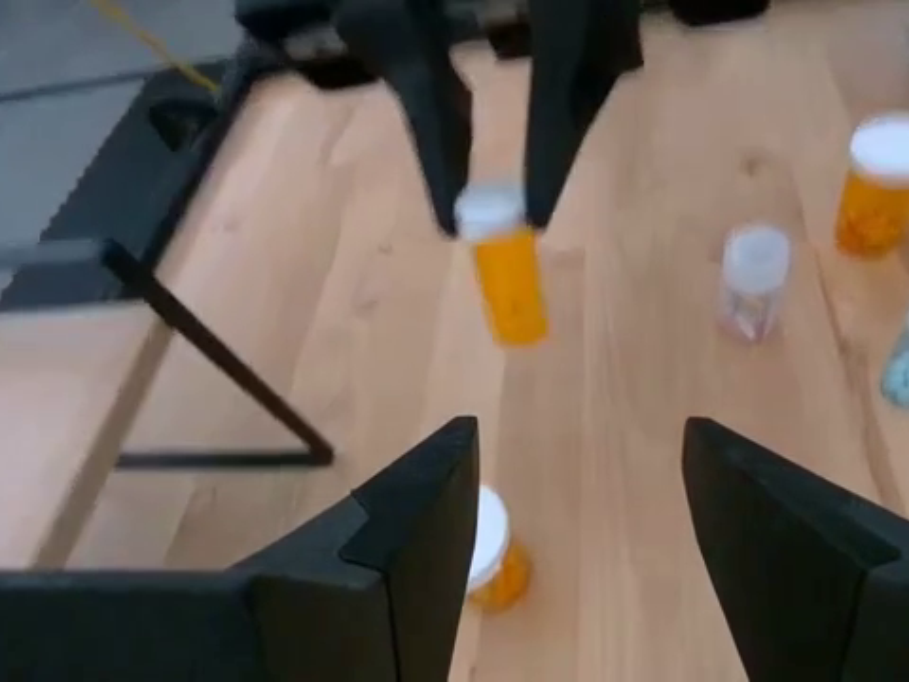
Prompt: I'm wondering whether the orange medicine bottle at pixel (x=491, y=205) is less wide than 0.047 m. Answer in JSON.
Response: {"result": true}

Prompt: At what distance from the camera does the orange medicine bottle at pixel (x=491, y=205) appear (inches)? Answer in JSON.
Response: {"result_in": 7.6}

